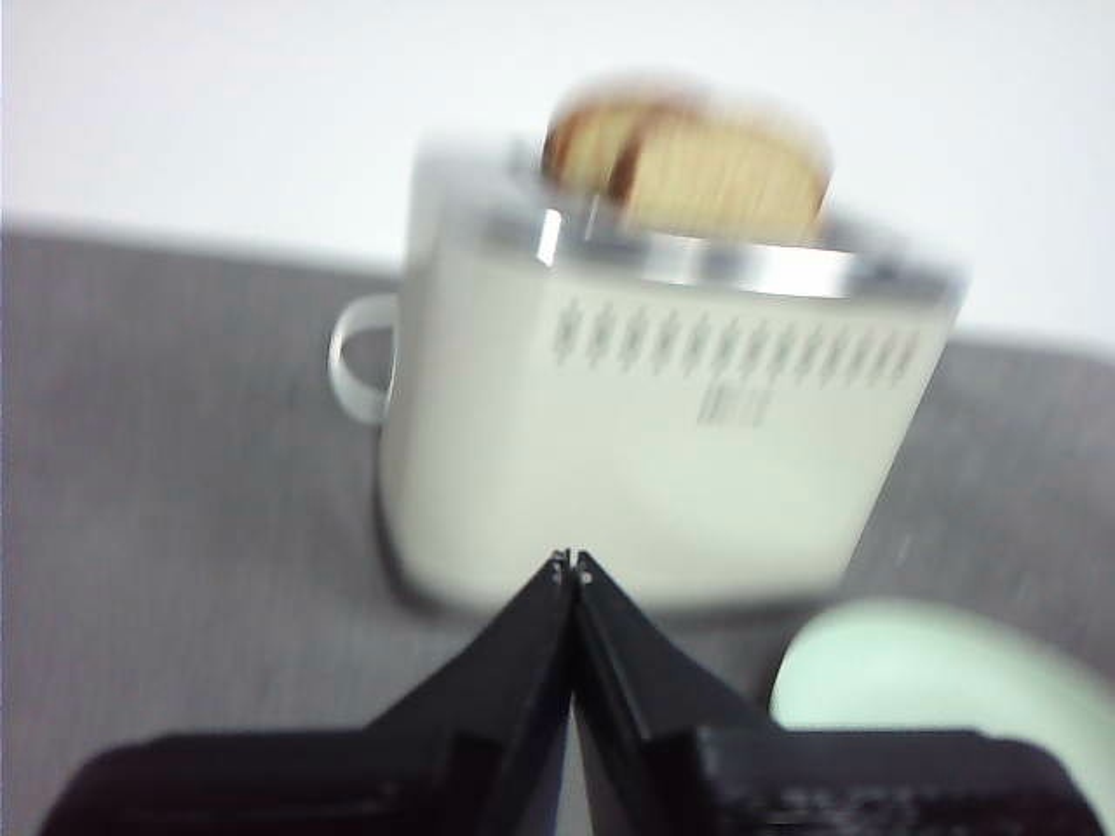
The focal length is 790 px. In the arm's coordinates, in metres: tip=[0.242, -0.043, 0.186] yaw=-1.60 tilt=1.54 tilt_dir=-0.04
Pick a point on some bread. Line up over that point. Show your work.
Bread: at (697, 166)
Going straight down, the gripper lands: below the picture
Error right in the picture ≈ 0.043 m
Error up in the picture ≈ 0.234 m
Picture right, in the arm's axes = (cos(yaw), sin(yaw)) = (cos(-1.60), sin(-1.60)) = (-0.029, -1.000)
Picture up, in the arm's axes = (-sin(yaw), cos(yaw)) = (1.000, -0.029)
Move = error right · picture right + error up · picture up = 0.043 · (-0.029, -1.000) + 0.234 · (1.000, -0.029) = (0.233, -0.050) m
Goal = tip + move = (0.242, -0.043) + (0.233, -0.050) = (0.475, -0.093) m
Distance to move = √(0.233² + (-0.050)²) = 0.238 m
Already lined up (within 0.02 m)? 0.238 ≥ 0.02, so no
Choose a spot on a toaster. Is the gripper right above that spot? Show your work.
Toaster: at (662, 418)
Going straight down, the gripper lands: below the picture
Error right in the picture ≈ 0.048 m
Error up in the picture ≈ 0.188 m
Picture right, in the arm's axes = (cos(yaw), sin(yaw)) = (cos(-1.60), sin(-1.60)) = (-0.029, -1.000)
Picture up, in the arm's axes = (-sin(yaw), cos(yaw)) = (1.000, -0.029)
Move = error right · picture right + error up · picture up = 0.048 · (-0.029, -1.000) + 0.188 · (1.000, -0.029) = (0.187, -0.053) m
Goal = tip + move = (0.242, -0.043) + (0.187, -0.053) = (0.429, -0.096) m
Distance to move = √(0.187² + (-0.053)²) = 0.194 m
Lined up (within 0.02 m)? 0.194 ≥ 0.02, so no
